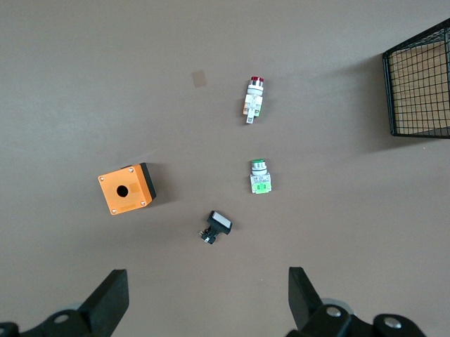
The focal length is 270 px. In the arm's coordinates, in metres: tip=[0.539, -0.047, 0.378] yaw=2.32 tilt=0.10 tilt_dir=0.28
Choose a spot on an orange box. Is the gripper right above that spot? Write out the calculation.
Orange box: at (127, 187)
Where the gripper would land: (230, 169)
Offset right in the picture: about -0.184 m
Offset up in the picture: about -0.020 m
Picture right, in the arm's axes = (cos(yaw), sin(yaw)) = (cos(2.32), sin(2.32)) = (-0.681, 0.732)
Picture up, in the arm's axes = (-sin(yaw), cos(yaw)) = (-0.732, -0.681)
Move = offset right * picture right + offset up * picture up = -0.184 * (-0.681, 0.732) + (-0.020) * (-0.732, -0.681) = (0.140, -0.121) m
Target = tip + move = (0.539, -0.047) + (0.140, -0.121) = (0.679, -0.168) m
Distance to move = sqrt(0.140^2 + (-0.121)^2) = 0.185 m
Lined up (within 0.02 m)? 0.185 >= 0.02, so no
